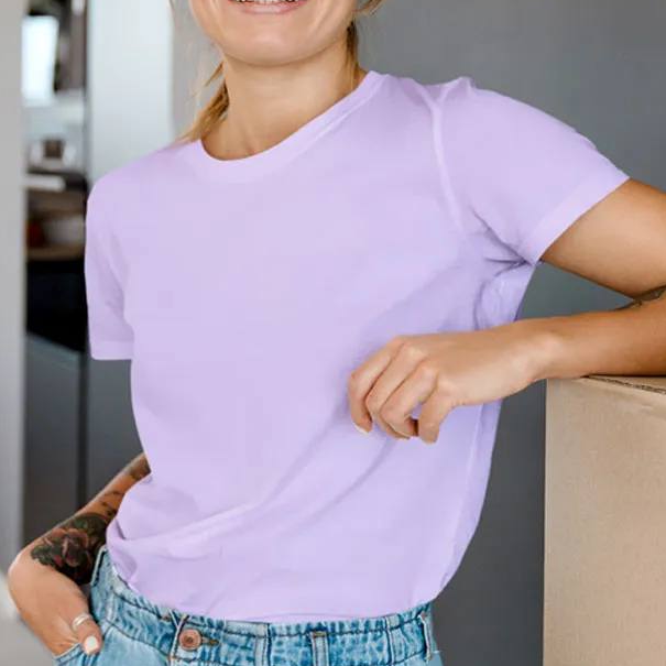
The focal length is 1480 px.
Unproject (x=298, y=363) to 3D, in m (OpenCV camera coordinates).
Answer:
(-0.03, 0.02, 1.09)

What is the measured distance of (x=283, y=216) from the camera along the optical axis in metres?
1.10

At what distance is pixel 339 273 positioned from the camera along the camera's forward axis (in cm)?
108

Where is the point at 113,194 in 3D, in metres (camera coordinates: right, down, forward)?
(-0.18, -0.12, 1.23)

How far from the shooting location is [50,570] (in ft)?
4.10

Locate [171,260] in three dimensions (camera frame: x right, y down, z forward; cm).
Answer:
(-13, -6, 115)

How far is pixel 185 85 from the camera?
9.00 feet

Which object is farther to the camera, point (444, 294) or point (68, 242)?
point (68, 242)

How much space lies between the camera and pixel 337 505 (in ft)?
3.54

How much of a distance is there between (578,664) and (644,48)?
1.75 meters

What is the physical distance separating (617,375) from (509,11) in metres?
1.60

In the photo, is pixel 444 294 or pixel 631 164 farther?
pixel 631 164

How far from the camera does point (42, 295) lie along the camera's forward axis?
11.9 ft

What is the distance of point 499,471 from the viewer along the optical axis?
8.36 feet

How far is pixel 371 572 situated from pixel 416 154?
305mm

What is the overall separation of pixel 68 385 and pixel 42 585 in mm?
2190

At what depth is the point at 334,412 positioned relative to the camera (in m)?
1.08

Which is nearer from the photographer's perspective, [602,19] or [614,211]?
[614,211]

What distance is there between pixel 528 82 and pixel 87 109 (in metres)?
1.18

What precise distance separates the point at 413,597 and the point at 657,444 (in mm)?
246

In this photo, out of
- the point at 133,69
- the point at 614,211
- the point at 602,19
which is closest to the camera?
the point at 614,211

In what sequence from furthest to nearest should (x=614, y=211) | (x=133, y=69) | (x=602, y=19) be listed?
(x=133, y=69)
(x=602, y=19)
(x=614, y=211)

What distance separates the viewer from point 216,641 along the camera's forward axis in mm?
1077
